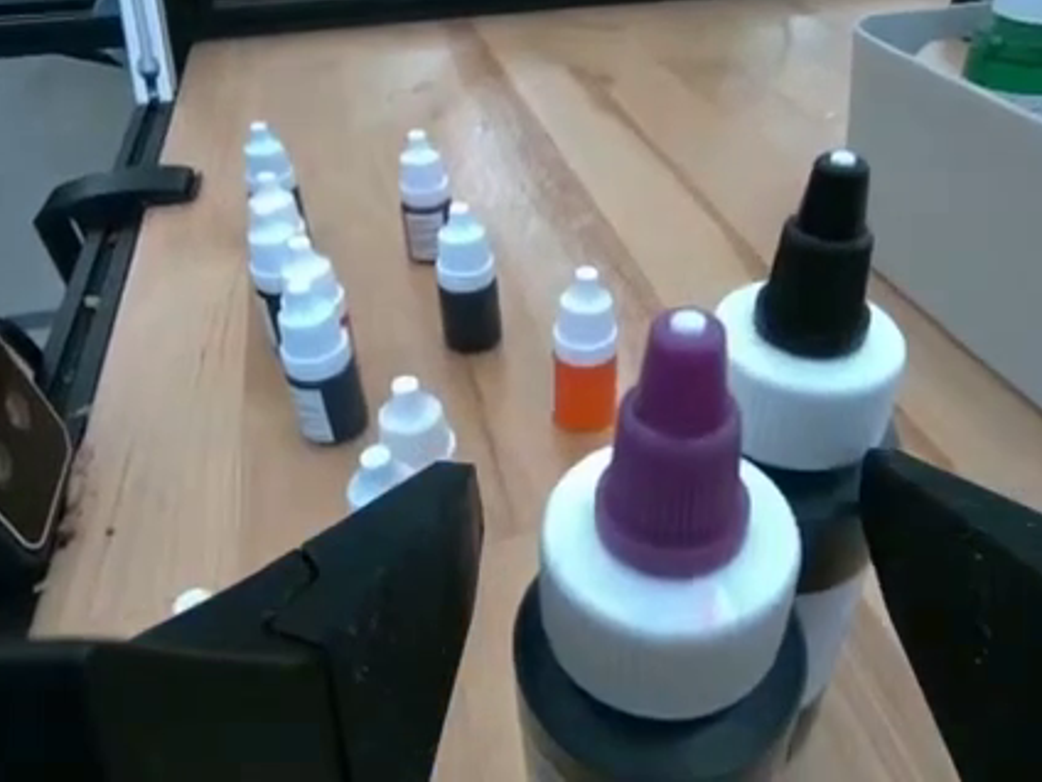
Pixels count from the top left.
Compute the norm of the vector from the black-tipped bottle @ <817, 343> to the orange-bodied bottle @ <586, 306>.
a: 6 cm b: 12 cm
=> b
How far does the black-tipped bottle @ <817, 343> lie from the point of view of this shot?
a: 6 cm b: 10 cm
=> b
